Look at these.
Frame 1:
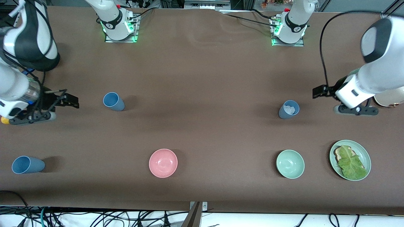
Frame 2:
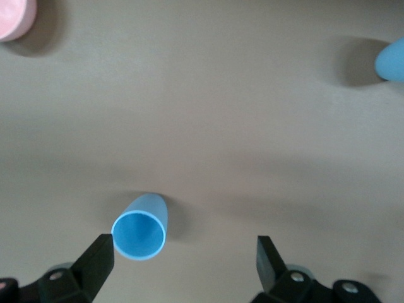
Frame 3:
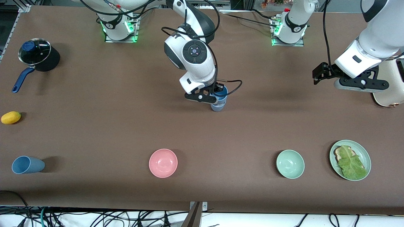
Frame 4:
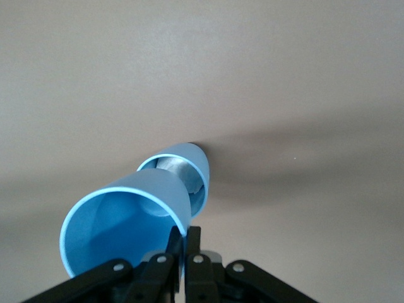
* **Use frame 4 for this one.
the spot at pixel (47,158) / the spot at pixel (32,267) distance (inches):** 8.9
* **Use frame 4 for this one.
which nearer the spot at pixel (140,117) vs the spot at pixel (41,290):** spot at pixel (140,117)
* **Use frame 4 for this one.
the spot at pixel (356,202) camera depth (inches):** 13.3
